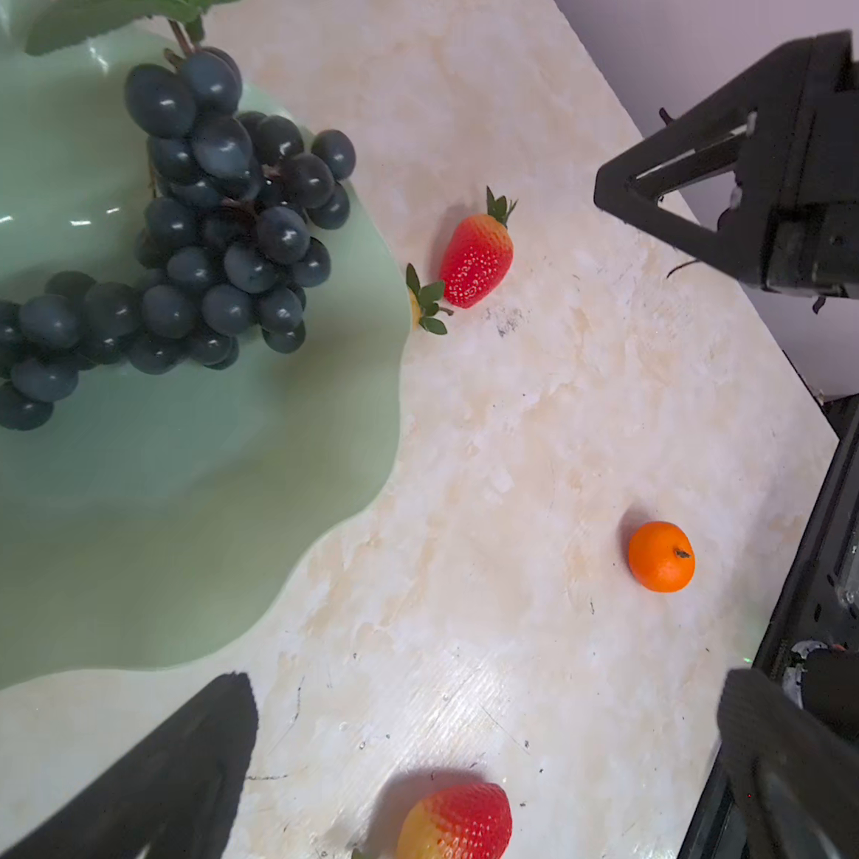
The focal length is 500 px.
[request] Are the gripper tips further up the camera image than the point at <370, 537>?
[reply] No
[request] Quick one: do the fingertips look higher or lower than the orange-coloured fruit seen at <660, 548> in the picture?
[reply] Lower
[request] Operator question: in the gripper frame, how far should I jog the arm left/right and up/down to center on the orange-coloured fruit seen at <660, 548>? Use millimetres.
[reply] Right by 115 millimeters and down by 120 millimeters
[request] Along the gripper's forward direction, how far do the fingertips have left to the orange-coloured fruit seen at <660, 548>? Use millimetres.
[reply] Approximately 184 millimeters
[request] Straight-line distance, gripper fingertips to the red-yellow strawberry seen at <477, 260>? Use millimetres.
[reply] Approximately 247 millimeters
